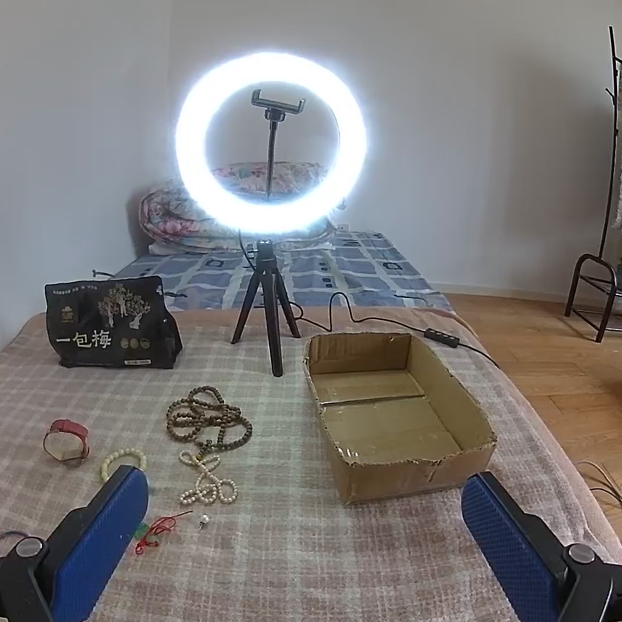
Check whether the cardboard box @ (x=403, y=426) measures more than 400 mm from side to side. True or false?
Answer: false
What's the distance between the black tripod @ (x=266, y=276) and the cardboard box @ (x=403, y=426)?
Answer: They're about 300 mm apart.
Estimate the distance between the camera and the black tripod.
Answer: Somewhere near 570 mm.
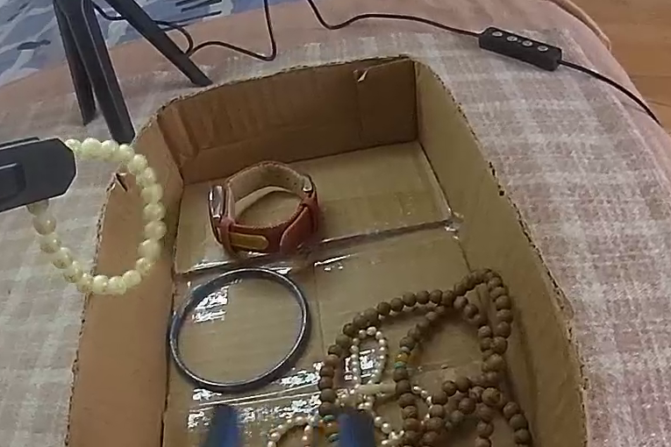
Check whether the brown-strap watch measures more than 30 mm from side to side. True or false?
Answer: true
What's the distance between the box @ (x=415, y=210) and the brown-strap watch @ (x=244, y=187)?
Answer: They're about 97 mm apart.
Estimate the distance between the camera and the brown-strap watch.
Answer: Somewhere near 303 mm.
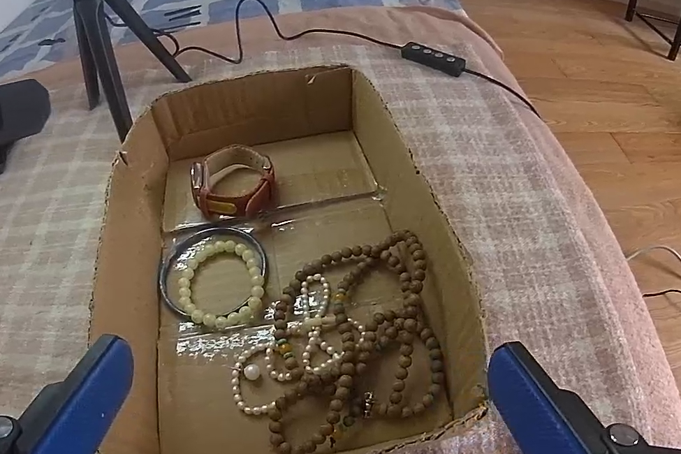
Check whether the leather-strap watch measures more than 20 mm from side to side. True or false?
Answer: true
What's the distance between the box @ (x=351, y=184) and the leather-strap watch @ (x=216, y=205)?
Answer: They're about 96 mm apart.
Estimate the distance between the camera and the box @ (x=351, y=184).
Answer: Somewhere near 305 mm.
